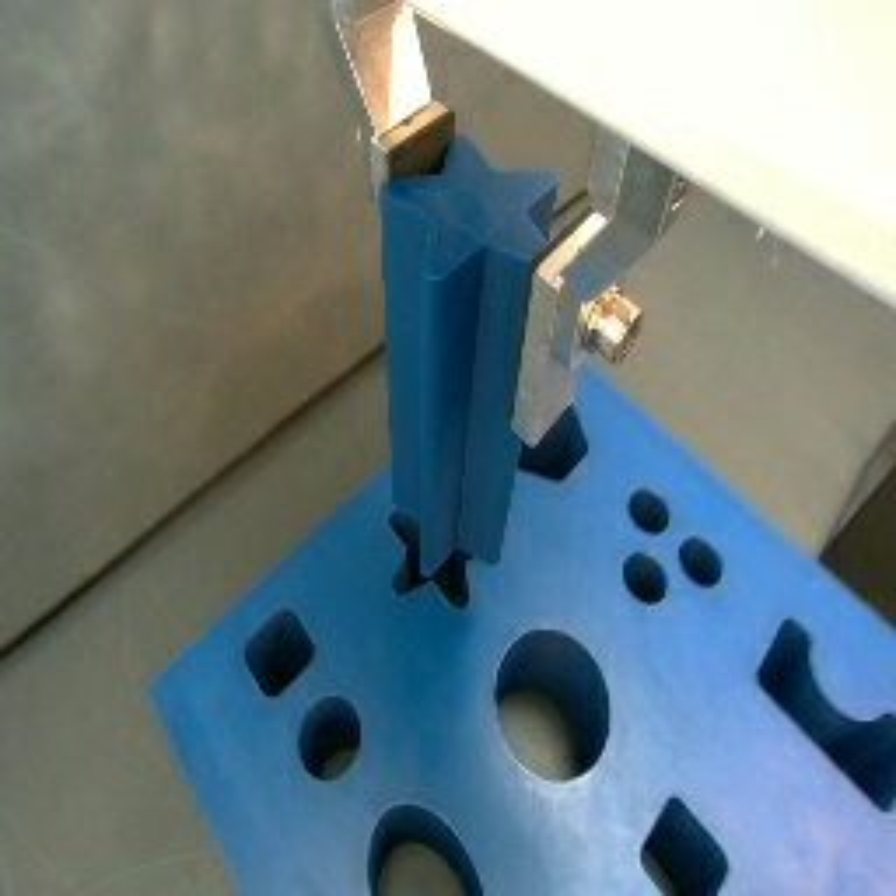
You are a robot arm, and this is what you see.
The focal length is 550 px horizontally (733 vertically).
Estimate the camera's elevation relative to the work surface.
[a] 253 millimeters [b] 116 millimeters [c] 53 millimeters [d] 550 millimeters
a

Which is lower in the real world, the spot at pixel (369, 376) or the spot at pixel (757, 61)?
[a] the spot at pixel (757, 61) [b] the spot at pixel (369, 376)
b

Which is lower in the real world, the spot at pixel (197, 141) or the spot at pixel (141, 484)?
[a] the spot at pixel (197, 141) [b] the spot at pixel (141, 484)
b

